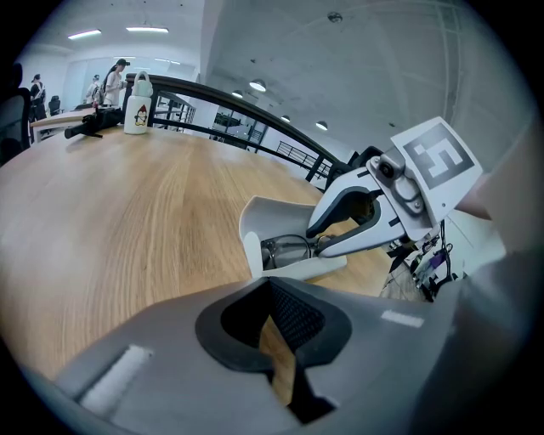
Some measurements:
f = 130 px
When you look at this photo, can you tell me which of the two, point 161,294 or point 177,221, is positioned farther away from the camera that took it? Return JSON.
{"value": "point 177,221"}
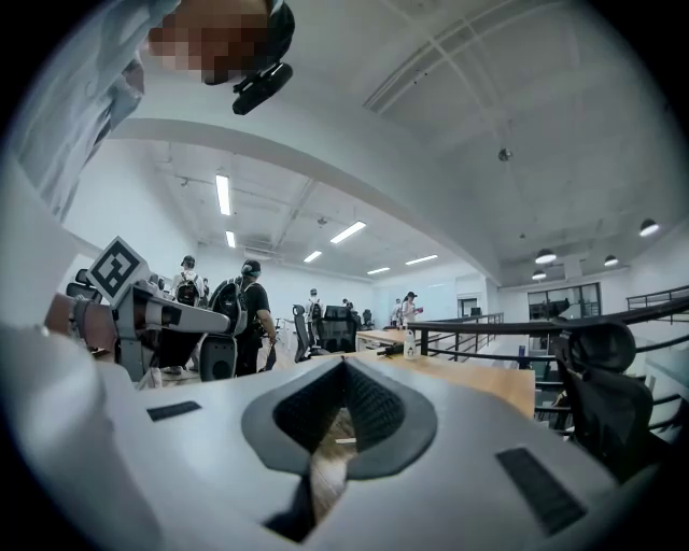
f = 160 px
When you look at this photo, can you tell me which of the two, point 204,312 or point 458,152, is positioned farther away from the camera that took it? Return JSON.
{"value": "point 458,152"}
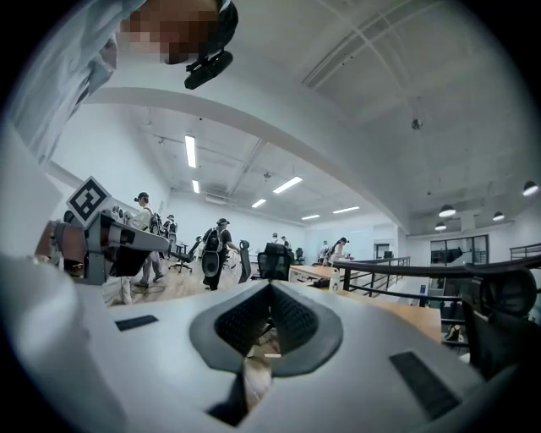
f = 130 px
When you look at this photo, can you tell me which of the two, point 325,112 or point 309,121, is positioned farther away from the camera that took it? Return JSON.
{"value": "point 325,112"}
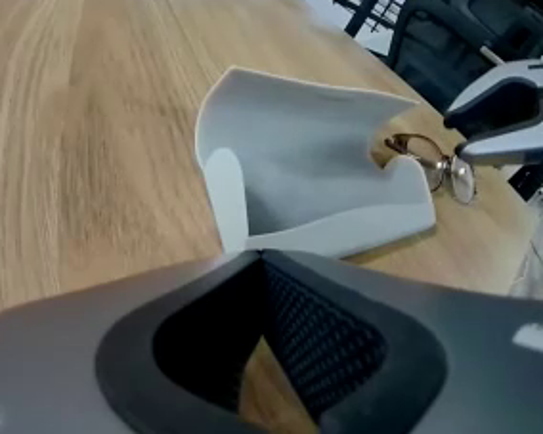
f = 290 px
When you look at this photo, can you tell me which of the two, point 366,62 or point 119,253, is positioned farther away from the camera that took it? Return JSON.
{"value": "point 366,62"}
